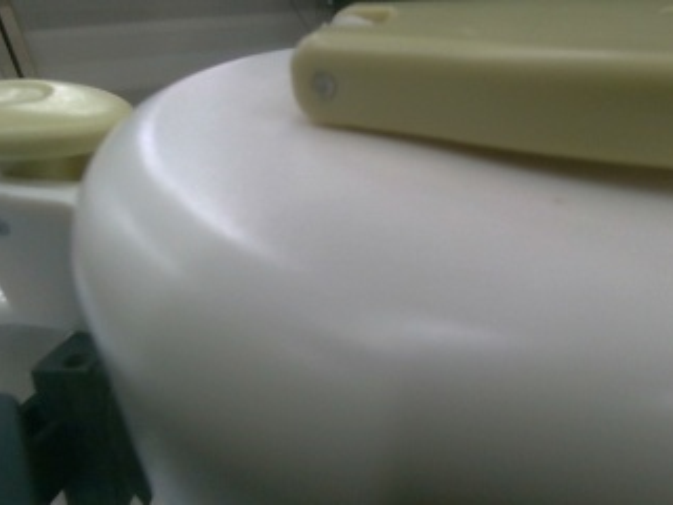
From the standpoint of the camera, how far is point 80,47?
1.171 m

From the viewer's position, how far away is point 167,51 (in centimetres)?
128.3

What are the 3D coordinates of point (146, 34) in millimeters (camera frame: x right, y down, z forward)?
(-495, -570, 1234)

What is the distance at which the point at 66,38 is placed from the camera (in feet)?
3.763

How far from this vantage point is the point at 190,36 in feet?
4.248

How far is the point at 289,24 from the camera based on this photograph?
1433 mm

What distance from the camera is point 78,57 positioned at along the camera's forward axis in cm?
117.8

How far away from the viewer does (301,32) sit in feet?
4.821

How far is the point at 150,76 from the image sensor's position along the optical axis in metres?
1.290

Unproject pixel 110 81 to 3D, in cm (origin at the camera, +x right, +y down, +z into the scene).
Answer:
(-58.8, -44.9, 124.1)

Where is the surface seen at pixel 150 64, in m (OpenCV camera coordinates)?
(-0.499, -0.509, 1.275)

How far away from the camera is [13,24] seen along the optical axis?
1.074 m
